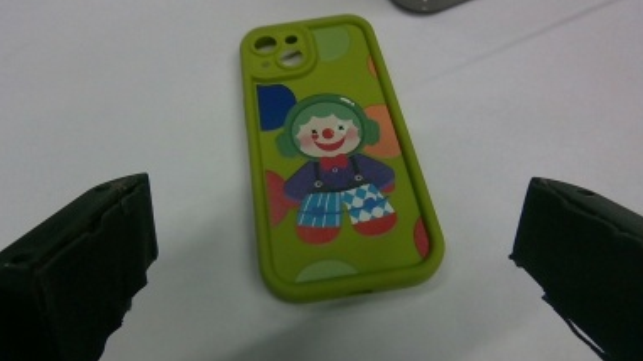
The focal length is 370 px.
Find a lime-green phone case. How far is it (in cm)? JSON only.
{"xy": [351, 242], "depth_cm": 15.1}
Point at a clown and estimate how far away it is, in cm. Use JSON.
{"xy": [341, 179], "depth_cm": 16.4}
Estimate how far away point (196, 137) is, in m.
0.19
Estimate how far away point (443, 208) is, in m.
0.17
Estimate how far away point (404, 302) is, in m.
0.15
